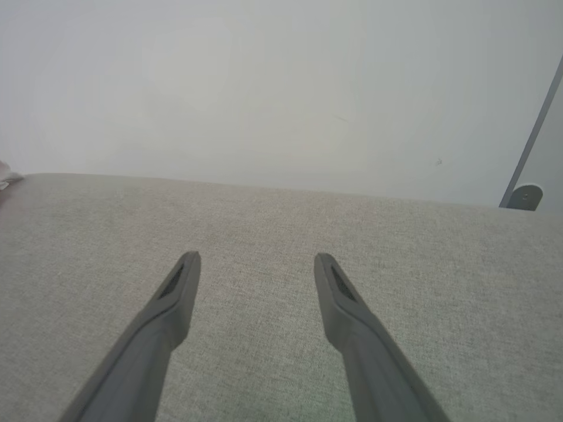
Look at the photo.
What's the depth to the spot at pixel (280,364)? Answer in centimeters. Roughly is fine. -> Approximately 16 centimeters
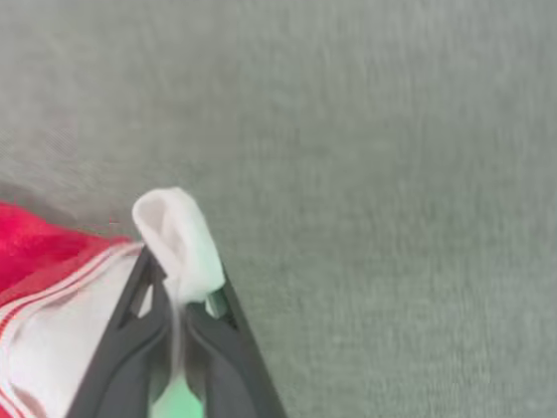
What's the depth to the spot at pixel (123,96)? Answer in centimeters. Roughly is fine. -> Approximately 18 centimeters
